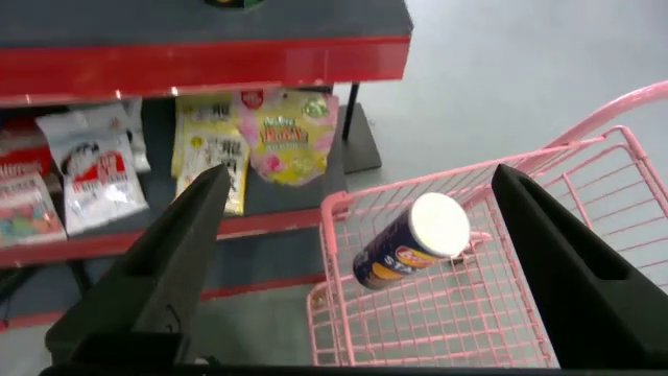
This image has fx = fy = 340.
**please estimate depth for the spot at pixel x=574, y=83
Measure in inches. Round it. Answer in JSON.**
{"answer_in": 62}

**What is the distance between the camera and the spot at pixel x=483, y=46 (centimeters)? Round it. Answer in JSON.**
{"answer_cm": 159}

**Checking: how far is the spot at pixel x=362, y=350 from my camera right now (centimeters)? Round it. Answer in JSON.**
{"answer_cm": 99}

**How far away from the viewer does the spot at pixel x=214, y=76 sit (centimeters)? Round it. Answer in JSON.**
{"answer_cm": 29}

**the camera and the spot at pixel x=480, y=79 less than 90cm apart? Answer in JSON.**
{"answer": false}

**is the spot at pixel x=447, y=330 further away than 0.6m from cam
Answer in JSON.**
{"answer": true}

